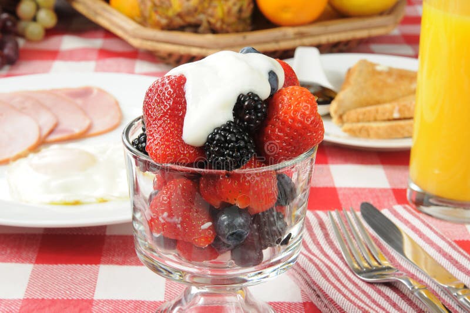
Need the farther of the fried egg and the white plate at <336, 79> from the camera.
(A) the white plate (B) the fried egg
A
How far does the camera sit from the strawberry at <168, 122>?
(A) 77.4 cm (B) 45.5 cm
B
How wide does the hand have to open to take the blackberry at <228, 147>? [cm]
2.3 cm.
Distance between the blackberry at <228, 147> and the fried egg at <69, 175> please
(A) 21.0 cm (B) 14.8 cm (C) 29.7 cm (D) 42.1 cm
A
